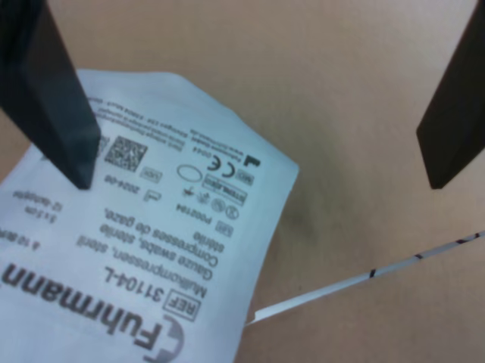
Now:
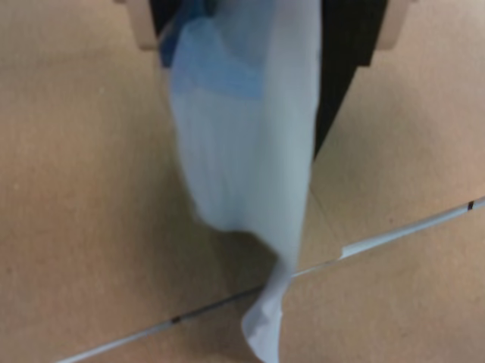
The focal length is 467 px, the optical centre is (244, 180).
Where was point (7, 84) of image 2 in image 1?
out of view
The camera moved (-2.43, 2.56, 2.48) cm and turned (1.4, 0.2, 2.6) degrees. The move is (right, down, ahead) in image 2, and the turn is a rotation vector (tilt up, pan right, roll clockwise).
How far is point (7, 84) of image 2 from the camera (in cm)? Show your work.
Match in image 1: out of view, so can't triangulate
Depth ≈ 11.6 cm
